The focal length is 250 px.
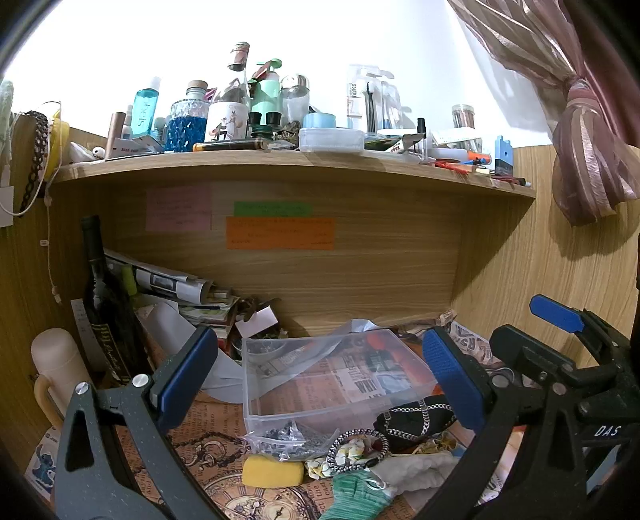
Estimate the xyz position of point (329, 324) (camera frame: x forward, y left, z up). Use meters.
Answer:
(0.526, -0.021, -0.142)

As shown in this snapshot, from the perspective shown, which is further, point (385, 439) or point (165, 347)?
point (165, 347)

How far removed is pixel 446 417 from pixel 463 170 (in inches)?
12.30

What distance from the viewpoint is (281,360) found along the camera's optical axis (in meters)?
0.41

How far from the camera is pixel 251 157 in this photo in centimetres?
22.2

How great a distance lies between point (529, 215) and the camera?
323mm

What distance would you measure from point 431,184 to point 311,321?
1.170 ft

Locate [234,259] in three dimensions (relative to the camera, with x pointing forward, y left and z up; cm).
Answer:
(45.8, 16.5, -0.1)

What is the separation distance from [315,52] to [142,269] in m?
0.54

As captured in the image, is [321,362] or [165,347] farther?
[321,362]

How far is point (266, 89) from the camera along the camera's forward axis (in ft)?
1.06

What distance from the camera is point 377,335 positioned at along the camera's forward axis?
0.43 meters

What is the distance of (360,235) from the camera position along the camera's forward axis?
49.1 centimetres

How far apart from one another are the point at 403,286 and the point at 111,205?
0.67 m

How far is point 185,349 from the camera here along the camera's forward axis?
8.3 cm

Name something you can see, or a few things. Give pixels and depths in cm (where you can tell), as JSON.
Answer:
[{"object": "dark bottle", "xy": [106, 304]}, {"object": "beige mug", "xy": [60, 372]}, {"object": "green-and-white glove", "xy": [360, 496]}, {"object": "shelf", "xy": [280, 160], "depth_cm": 22.9}, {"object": "scrunchie", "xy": [358, 446], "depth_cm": 20.6}, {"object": "clear plastic bin", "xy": [332, 380]}]

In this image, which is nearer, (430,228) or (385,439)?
(385,439)

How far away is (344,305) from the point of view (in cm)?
52.1
